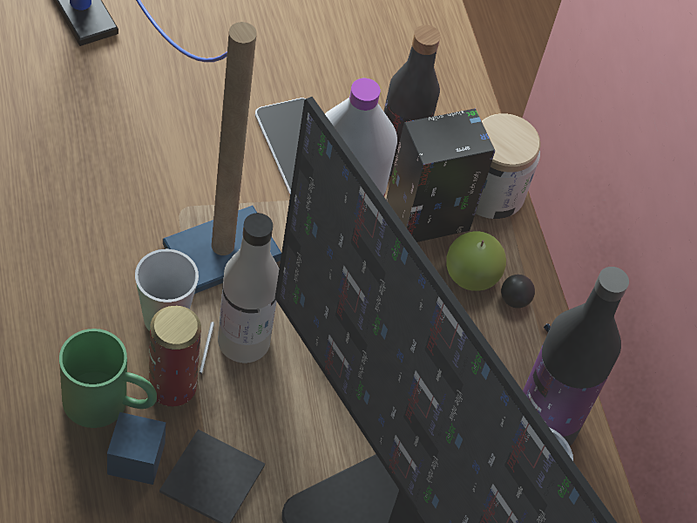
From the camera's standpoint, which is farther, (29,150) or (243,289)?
(29,150)

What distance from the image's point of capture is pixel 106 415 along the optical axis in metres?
1.70

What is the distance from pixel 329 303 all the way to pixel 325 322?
0.04 meters

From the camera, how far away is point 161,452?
1702 millimetres

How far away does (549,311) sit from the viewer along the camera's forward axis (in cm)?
187.1

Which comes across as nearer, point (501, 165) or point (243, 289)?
point (243, 289)

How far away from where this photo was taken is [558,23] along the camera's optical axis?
8.144 feet

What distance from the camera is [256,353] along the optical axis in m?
1.77

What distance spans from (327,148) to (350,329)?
20.4 centimetres

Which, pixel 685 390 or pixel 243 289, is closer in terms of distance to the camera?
pixel 243 289

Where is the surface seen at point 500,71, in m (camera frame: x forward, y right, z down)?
(3.136, 0.302, -0.376)

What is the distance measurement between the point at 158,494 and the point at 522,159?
1.881 ft

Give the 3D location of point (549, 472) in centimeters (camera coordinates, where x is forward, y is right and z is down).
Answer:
(125.6, 16.0, 16.8)

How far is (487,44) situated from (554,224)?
26.78 inches

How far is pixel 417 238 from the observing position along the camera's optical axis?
189.5 centimetres

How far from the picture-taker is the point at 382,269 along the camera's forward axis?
54.82 inches

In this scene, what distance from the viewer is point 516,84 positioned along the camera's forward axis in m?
3.12
